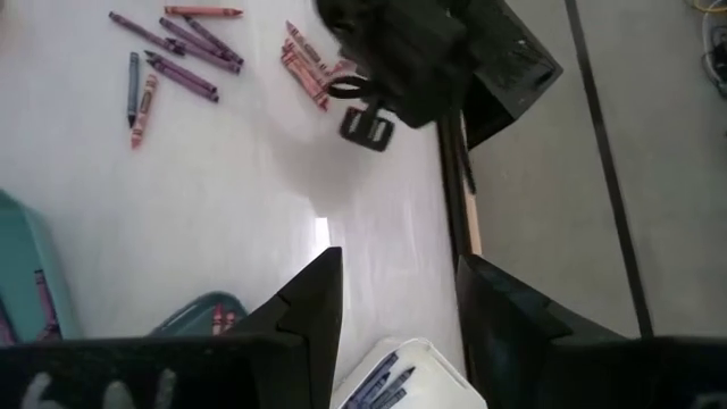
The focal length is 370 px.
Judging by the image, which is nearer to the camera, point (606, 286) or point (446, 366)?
point (446, 366)

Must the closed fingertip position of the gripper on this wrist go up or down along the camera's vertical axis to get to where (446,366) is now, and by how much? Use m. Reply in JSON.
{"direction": "down", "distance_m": 0.174}

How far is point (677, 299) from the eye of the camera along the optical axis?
1617 millimetres

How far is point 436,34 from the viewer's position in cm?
26.5

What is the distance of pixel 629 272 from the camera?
1.599m

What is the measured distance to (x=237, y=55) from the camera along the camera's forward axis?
47.3 centimetres

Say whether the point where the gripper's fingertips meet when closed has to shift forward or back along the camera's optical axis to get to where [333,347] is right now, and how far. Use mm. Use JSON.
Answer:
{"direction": "back", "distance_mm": 22}

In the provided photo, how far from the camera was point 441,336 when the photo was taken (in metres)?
0.479

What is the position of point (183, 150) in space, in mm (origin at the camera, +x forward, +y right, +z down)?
(442, -221, -66)

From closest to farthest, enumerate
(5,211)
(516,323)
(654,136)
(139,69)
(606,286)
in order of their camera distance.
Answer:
(516,323) → (5,211) → (139,69) → (606,286) → (654,136)

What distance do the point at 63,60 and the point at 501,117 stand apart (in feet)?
2.898

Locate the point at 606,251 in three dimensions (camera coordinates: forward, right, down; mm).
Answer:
(1599, 1053, 204)

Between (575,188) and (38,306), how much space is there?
5.990 ft

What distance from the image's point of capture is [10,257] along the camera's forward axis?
1.195 ft

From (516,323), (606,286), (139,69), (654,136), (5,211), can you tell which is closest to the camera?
(516,323)

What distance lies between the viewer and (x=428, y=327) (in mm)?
479

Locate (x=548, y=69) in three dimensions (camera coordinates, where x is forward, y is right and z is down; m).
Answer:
(0.975, 0.486, -0.362)

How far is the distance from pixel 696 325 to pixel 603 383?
2.161 metres

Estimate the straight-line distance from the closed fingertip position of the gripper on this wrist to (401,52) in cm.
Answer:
21.5

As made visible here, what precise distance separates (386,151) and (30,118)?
1.391ft

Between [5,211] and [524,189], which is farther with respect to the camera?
[524,189]

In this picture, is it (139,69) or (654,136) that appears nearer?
(139,69)

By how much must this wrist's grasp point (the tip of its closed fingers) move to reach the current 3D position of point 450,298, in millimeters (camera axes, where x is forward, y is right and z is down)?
(388, 103, 107)

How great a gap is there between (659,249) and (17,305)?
215.0 centimetres

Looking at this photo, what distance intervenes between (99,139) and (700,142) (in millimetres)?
2621

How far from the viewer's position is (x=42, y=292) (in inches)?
14.36

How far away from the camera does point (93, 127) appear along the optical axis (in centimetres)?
41.3
